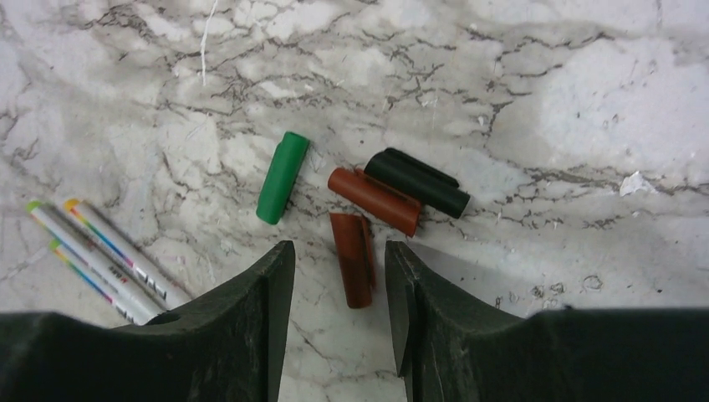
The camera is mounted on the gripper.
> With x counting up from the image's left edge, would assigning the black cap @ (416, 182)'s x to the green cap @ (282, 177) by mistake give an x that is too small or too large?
too large
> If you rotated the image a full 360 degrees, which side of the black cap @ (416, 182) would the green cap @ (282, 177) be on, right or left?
left
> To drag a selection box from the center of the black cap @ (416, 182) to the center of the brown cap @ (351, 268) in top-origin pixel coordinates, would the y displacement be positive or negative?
positive
